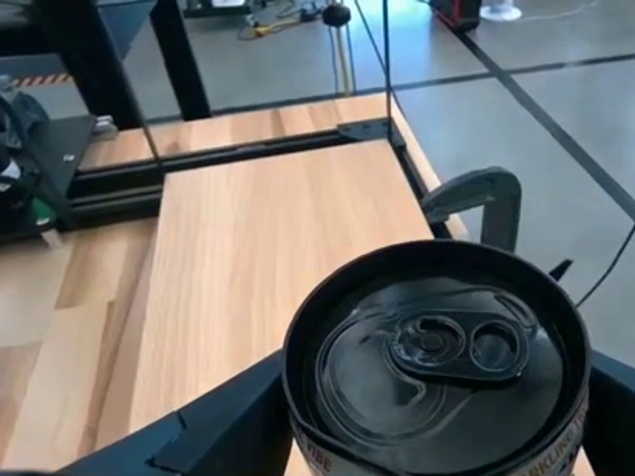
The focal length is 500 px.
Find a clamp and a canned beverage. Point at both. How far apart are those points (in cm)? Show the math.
Clamp: pixel (481, 201), depth ≈ 41.5 cm
Canned beverage: pixel (433, 385), depth ≈ 8.7 cm
Difference in the image plane ≈ 10.7 cm
Depth difference = 41.5 − 8.7 = 32.8 cm
Straight-line distance = √(difference in the image plane² + depth difference²) = √(10.7² + 32.8²) = 34.5 cm
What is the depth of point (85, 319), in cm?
37.6
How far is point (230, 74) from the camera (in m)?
2.785
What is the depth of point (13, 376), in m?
0.341
